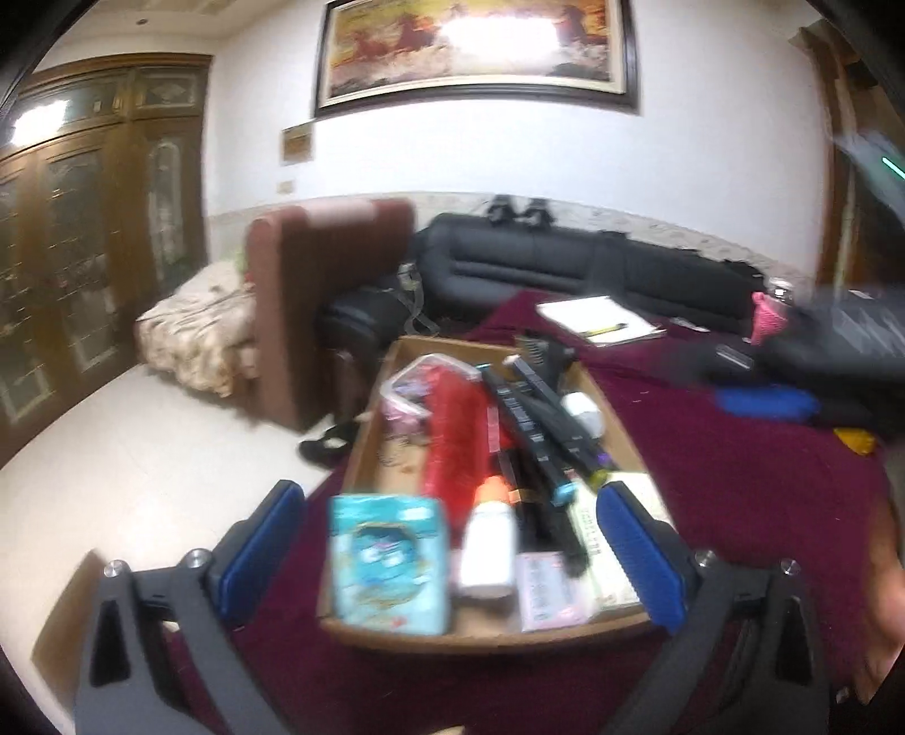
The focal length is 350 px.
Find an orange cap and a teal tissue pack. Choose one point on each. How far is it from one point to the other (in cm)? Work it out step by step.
Orange cap: at (495, 488), depth ≈ 19.1 cm
Teal tissue pack: at (388, 542), depth ≈ 14.8 cm
Gap in the image plane ≈ 5.6 cm
Depth gap = 19.1 - 14.8 = 4.3 cm
Straight-line distance = sqrt(gap in the image plane^2 + depth gap^2) = sqrt(5.6^2 + 4.3^2) = 7.1 cm
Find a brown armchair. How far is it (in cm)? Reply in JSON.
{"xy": [312, 251], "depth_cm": 113.7}
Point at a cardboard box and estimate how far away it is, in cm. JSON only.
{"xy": [479, 628], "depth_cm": 15.4}
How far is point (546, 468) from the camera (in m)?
0.198
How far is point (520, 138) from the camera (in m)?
1.417
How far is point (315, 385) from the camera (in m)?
1.400
